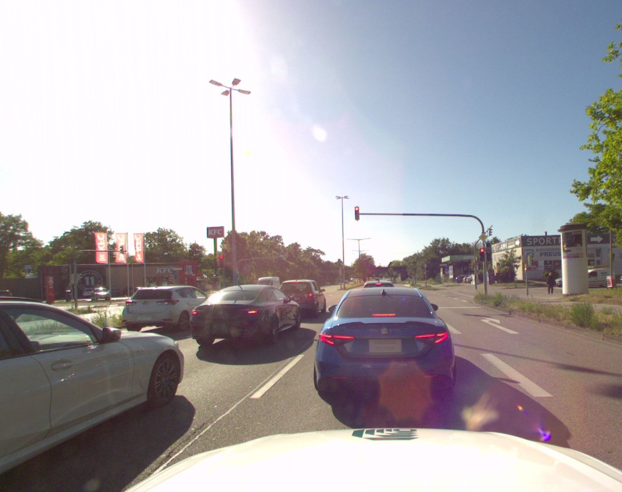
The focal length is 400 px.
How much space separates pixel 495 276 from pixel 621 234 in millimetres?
39667

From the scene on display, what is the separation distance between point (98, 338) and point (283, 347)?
527cm

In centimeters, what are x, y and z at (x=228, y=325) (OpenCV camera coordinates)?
(-173, 176, 912)

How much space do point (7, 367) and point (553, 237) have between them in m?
58.6

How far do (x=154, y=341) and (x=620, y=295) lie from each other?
1866 cm

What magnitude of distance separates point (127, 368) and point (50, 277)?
63388mm

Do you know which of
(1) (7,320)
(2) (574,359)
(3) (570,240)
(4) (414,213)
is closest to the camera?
(1) (7,320)

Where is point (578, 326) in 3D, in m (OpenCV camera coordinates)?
(7.52, 2.20, 9.89)

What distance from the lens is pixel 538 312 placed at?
13.1 m

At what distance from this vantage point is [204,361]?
8.15 meters

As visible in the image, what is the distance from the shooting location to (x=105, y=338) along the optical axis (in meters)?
4.40

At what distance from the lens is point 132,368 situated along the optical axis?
462cm

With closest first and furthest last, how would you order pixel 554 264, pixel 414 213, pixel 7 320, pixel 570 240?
pixel 7 320
pixel 570 240
pixel 414 213
pixel 554 264

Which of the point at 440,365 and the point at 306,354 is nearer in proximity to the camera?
the point at 440,365

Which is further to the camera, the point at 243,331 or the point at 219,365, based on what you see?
the point at 243,331

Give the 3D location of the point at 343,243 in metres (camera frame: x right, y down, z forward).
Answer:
(5.54, -0.31, 61.95)

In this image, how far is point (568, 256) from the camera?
66.1 ft

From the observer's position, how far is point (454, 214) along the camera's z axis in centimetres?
2378

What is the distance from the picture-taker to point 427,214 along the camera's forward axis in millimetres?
24120

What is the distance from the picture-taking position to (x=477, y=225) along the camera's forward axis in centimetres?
2342

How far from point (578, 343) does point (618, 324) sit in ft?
4.00

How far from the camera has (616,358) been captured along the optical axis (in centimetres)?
635

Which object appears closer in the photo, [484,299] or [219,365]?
[219,365]
